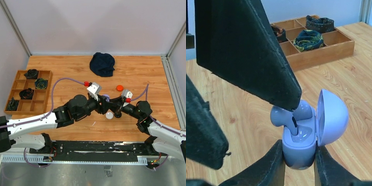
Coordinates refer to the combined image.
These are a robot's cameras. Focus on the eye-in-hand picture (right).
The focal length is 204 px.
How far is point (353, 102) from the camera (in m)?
0.471
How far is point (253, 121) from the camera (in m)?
0.436
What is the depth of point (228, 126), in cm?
42.7
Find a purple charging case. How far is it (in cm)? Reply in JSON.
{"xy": [299, 144], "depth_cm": 11.5}
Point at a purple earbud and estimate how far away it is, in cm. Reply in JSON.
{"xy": [282, 116], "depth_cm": 11.8}
